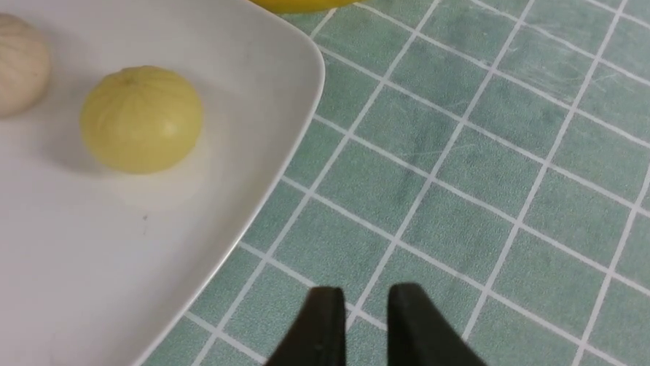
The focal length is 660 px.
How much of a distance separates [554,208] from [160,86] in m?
0.195

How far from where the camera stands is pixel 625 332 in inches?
11.70

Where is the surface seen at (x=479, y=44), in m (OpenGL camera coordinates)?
(0.085, 0.077, -0.364)

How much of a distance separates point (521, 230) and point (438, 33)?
120 mm

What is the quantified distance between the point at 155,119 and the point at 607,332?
0.220 metres

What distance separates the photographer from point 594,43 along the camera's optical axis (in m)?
0.369

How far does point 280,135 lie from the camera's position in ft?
1.034

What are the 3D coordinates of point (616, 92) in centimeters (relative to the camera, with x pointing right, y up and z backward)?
(15.6, 4.9, -35.5)

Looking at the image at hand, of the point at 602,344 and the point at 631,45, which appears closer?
the point at 602,344

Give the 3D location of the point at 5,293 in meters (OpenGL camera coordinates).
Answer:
(-0.138, -0.047, -0.287)

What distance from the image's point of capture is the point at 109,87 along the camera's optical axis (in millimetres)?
296

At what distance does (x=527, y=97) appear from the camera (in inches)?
13.78

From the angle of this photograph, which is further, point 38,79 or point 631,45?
point 631,45

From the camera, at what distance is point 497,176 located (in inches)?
12.89

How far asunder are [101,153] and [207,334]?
0.305ft

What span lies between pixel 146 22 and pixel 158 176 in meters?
0.090

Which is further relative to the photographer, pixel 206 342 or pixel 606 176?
pixel 606 176

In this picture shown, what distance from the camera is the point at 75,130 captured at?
0.322 meters

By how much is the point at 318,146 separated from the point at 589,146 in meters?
0.139

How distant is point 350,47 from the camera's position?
356mm

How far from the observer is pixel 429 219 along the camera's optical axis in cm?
31.5
